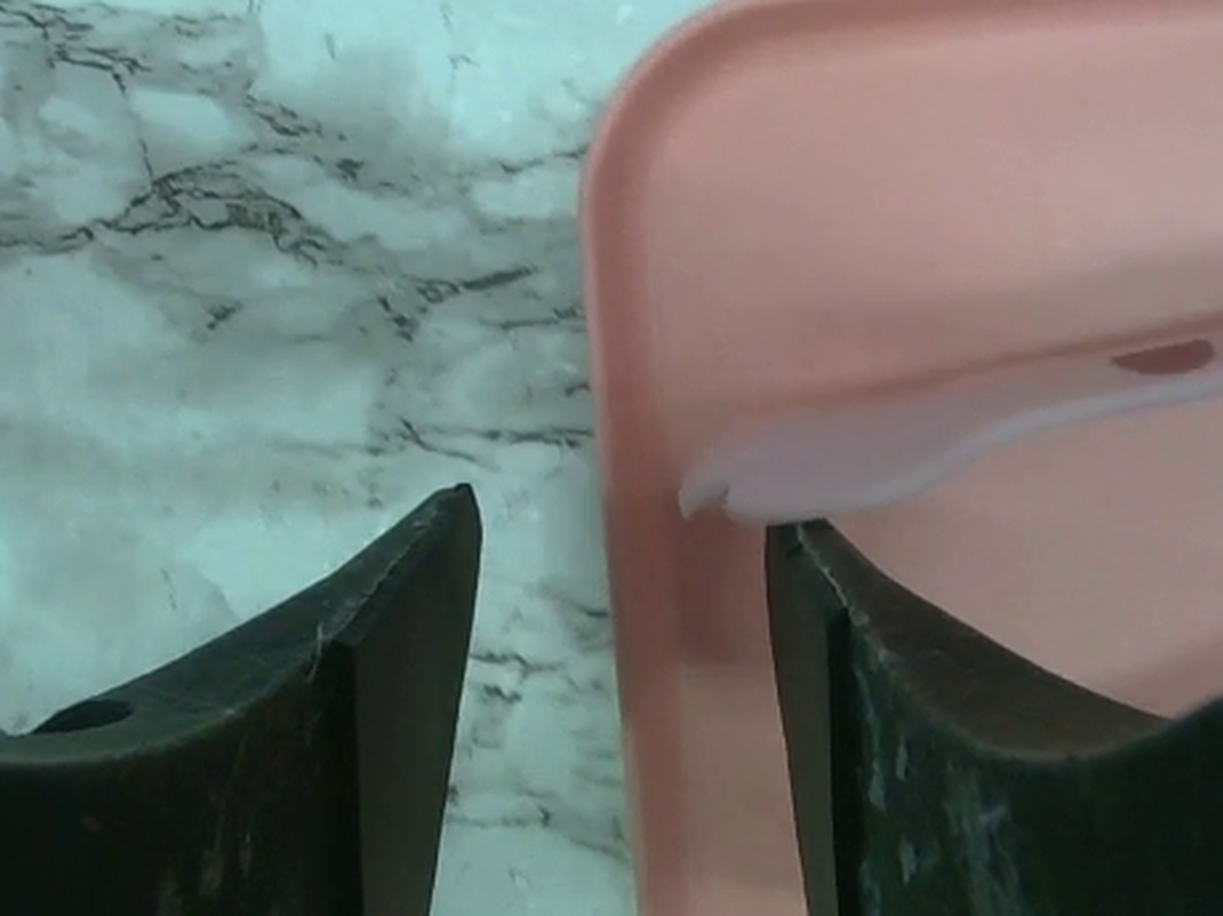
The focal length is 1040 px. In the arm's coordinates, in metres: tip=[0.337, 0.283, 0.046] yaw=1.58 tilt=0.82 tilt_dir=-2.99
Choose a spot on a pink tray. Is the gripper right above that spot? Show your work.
Pink tray: pixel (900, 179)
Spot straight below the gripper: (647, 494)
Offset right in the picture ≈ 0.041 m
Offset up in the picture ≈ 0.050 m
Picture right, in the arm's axes = (cos(yaw), sin(yaw)) = (cos(1.58), sin(1.58)) = (-0.009, 1.000)
Picture up, in the arm's axes = (-sin(yaw), cos(yaw)) = (-1.000, -0.009)
Move = offset right × picture right + offset up × picture up = 0.041 × (-0.009, 1.000) + 0.050 × (-1.000, -0.009) = (-0.050, 0.041) m
Goal = tip + move = (0.337, 0.283) + (-0.050, 0.041) = (0.287, 0.324) m
Length of the move = √((-0.050)² + 0.041²) = 0.065 m
Lined up (within 0.02 m)? 0.065 ≥ 0.02, so no
